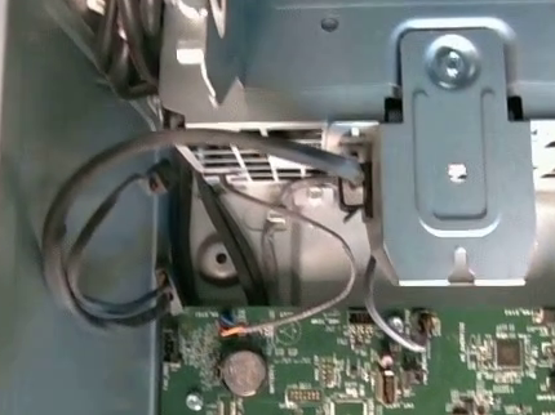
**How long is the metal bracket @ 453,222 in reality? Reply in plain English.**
It comes to about 8.2 cm.

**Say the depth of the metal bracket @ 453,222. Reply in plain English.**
Roughly 16.0 cm.

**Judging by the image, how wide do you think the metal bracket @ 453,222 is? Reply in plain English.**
roughly 4.9 cm

